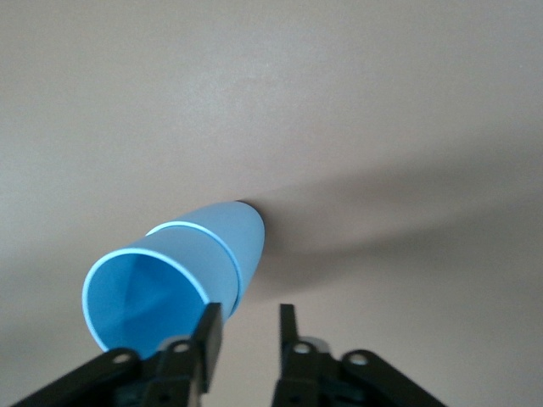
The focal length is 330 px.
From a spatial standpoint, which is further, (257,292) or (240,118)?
(257,292)

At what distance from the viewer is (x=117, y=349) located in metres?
0.113

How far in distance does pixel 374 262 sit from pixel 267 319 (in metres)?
0.123

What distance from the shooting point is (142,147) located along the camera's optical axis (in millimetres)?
318

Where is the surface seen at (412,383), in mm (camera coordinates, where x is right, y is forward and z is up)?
(42, 98, -54)

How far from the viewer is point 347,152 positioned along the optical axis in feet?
0.946

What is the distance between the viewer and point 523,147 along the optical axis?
0.265 m

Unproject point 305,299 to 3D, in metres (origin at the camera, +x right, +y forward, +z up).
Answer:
(0.032, 0.325, -0.094)

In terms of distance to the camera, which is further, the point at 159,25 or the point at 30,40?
the point at 30,40

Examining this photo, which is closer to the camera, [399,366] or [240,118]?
[240,118]

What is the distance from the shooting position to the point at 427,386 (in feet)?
1.063

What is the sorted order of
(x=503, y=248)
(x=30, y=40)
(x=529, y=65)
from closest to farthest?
(x=529, y=65) < (x=503, y=248) < (x=30, y=40)

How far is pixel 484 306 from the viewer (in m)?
0.298

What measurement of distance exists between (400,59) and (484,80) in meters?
0.068

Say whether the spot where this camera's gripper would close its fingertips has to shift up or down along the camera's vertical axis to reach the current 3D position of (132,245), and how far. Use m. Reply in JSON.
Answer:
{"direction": "up", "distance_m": 0.037}

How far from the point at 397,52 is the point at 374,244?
0.543 ft

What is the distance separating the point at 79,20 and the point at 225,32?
14.1 cm

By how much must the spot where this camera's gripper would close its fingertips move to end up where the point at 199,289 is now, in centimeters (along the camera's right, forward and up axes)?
(-2.6, 0.0, 1.7)

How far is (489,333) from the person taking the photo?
303mm

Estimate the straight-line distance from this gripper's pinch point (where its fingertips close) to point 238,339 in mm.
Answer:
203

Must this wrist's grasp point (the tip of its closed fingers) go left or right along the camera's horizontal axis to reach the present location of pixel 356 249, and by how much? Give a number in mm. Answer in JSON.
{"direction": "right", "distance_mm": 88}

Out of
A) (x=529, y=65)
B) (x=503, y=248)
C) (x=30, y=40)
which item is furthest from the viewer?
(x=30, y=40)

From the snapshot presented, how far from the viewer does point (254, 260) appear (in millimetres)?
254

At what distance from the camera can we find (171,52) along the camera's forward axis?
294 millimetres

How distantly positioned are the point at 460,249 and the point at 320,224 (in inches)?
4.96

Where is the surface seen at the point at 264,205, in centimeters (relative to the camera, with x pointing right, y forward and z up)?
(-0.9, 31.1, -0.1)

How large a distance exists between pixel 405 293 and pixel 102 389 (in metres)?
0.275
